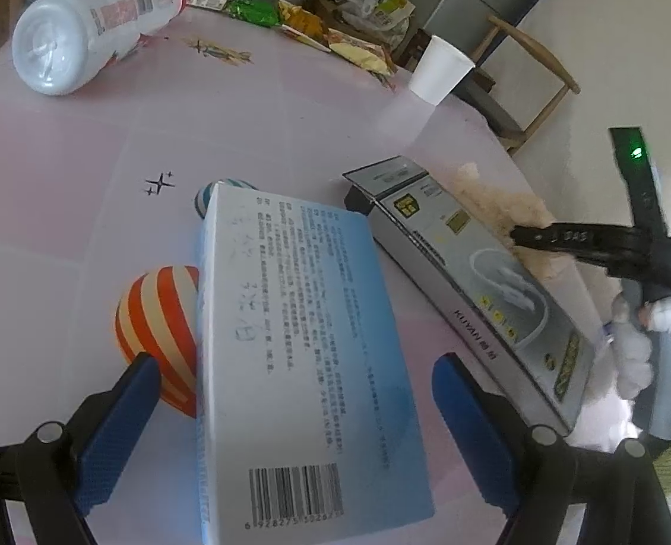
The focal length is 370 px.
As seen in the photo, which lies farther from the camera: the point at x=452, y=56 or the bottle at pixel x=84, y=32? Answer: The point at x=452, y=56, by depth.
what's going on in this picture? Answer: an open gripper with blue pads is over a pale pink table with a couple of boxes, a striped round object, a bottle, a white cup and some colorful packets, and another robot arm is at the right.
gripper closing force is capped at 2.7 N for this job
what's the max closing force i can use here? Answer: 2.7 N
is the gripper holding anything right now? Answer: no, its blue-padded fingers are open and don't seem to be gripping anything.
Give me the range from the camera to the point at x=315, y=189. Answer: Estimated at 8.6 in.
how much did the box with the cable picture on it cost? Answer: can't tell from the photo
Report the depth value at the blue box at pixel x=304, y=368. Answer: About 4.3 in from the camera.
